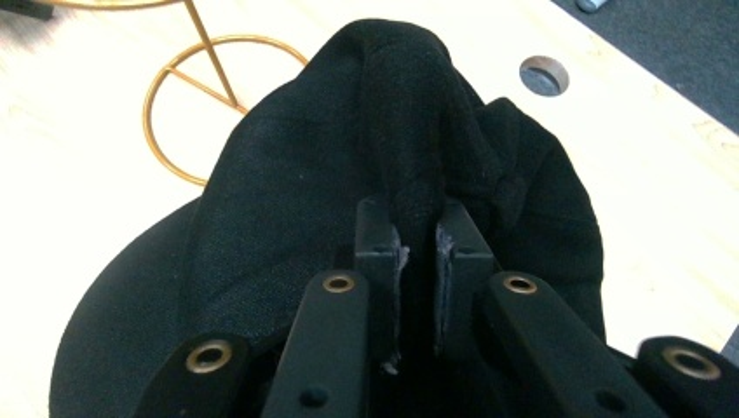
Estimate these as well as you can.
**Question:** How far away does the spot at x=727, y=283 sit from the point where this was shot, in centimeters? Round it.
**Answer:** about 32 cm

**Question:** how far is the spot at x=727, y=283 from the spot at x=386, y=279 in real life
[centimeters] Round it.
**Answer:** about 38 cm

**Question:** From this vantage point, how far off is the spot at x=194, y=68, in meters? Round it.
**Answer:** about 0.36 m

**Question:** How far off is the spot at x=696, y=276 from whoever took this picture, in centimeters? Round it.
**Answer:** about 32 cm

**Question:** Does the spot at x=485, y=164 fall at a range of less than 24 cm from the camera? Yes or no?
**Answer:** yes

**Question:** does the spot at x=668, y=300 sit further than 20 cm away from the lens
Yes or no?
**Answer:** yes

